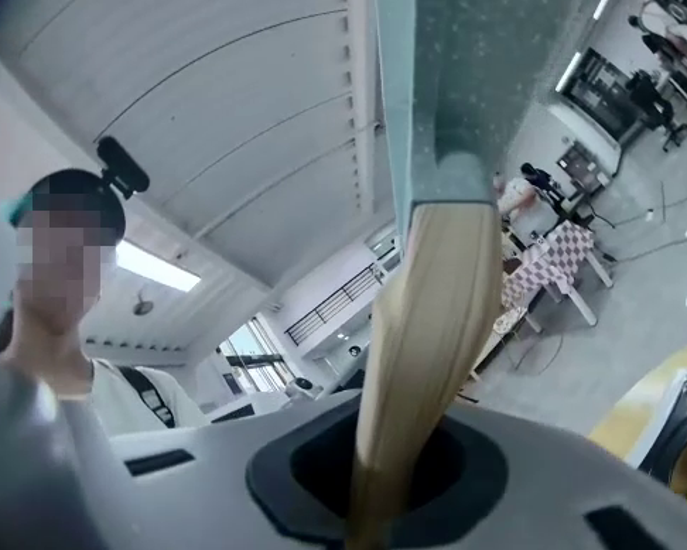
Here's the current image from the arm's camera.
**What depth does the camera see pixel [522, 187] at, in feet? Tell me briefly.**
Roughly 5.1 ft from the viewpoint.

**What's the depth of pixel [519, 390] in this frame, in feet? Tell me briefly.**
4.4 ft.

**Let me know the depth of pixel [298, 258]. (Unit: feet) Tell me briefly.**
Somewhere near 11.3 ft.

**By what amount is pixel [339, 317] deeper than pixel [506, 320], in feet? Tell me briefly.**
Around 13.0 ft, I think.

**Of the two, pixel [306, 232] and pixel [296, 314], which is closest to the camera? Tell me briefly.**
Pixel [306, 232], by the look of it.

